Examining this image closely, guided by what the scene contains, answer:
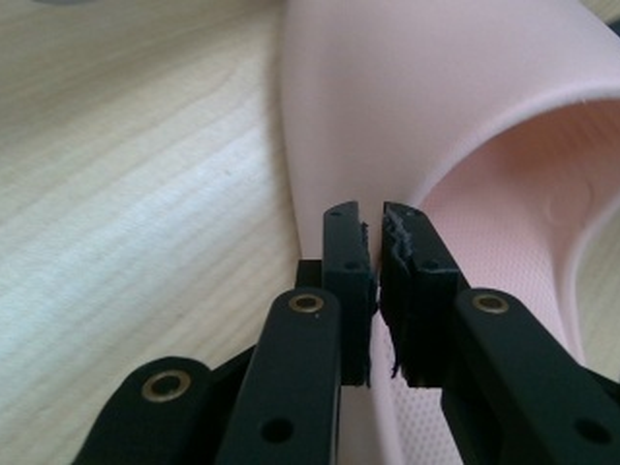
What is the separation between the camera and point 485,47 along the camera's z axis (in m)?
0.100

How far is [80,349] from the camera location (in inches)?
4.69

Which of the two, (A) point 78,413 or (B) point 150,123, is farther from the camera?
(B) point 150,123

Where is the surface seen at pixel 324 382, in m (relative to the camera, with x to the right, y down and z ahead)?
(0.002, 0.020, 0.057)

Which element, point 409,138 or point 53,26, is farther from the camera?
point 53,26

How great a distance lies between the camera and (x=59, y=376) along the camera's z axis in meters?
0.116

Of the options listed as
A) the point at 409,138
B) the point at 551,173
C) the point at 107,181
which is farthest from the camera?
the point at 551,173

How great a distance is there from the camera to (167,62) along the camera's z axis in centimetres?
15.0

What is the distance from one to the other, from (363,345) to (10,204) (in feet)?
0.358

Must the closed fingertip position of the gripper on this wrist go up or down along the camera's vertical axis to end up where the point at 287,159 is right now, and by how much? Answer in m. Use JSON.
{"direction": "up", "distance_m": 0.029}

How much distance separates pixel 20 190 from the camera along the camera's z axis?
12.5cm

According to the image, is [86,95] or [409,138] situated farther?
[86,95]

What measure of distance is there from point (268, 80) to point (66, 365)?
0.380 ft

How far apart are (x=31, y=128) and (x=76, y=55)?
0.097 feet

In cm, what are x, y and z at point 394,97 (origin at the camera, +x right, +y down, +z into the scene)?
(2.3, -3.6, 11.2)

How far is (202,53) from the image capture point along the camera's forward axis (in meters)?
0.156

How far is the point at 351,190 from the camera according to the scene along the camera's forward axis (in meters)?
0.122

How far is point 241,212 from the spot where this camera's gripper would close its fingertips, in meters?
0.052

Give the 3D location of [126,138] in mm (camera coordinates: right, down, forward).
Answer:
(-59, -30, 139)

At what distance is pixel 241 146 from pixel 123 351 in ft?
0.251

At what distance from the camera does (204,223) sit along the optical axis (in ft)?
0.457

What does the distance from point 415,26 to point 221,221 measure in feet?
0.272

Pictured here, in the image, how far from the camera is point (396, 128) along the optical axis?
109mm

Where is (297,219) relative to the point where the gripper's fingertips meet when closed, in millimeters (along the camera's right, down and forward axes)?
(-19, -6, 36)

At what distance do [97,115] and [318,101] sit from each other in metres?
0.071

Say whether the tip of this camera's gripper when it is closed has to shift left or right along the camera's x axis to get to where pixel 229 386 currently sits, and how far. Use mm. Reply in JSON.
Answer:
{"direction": "left", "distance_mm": 28}

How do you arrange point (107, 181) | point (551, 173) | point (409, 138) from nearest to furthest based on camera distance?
point (409, 138)
point (107, 181)
point (551, 173)
